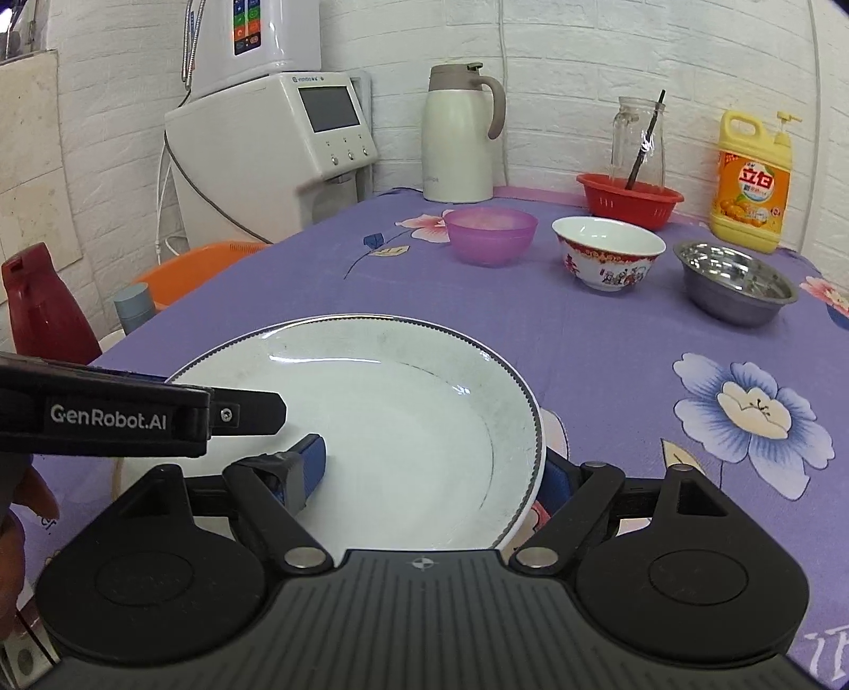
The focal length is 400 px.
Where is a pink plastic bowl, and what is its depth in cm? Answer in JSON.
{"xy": [487, 235], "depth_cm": 37.1}
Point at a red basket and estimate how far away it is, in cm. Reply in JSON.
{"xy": [641, 207], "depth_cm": 49.9}
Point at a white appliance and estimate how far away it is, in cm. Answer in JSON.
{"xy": [275, 149], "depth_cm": 62.4}
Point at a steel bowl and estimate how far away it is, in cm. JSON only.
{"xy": [726, 293], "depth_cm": 26.4}
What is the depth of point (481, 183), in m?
0.657
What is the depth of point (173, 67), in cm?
68.8
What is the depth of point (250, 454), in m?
0.147
